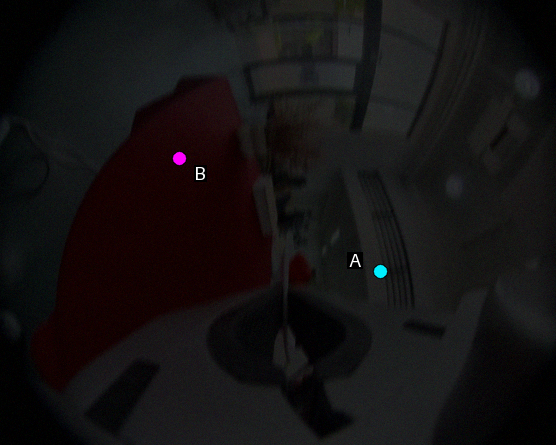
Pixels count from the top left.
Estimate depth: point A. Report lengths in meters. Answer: 2.38 metres.
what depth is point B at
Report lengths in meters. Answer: 0.15 metres.
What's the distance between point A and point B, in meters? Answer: 3.50 metres.
